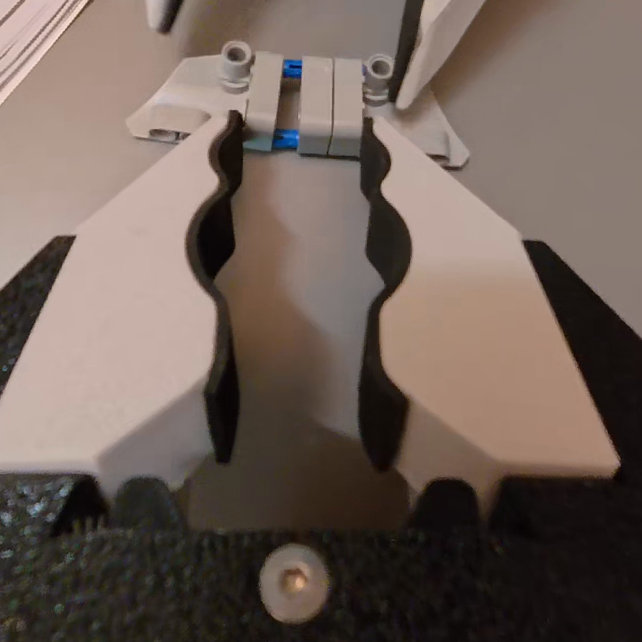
How far from the camera would you say the point at 455,475 is? No need to be exact. Reply in plain English. -> About 7 cm.
How far does the grey lego assembly near 302,101 lie from the point of view of this shot? No need to be exact. Reply in plain English. -> Approximately 14 cm.
Does the gap between the lens and the point at 67,22 exceed 6.7 cm? Write 1 for yes and 0 for no. -> 1
Determine the distance from the grey lego assembly near 302,101 to the point at 128,217. No need to be exact. Reply in plain English. -> Around 6 cm, point to point.
What's the depth to the point at 597,354? No need to be exact. Reply in plain English. -> 8 cm from the camera.
depth check: the point at 457,426 beyond the point at 94,16? Write 1 for yes and 0 for no. -> 0
What's the z-distance of the point at 216,186 from the camera? No need to be exact. Reply in plain English. -> Depth: 10 cm.
What distance separates the point at 128,217 from the camera? No need to be exact. Reply in plain English. -> I'd say 10 cm.
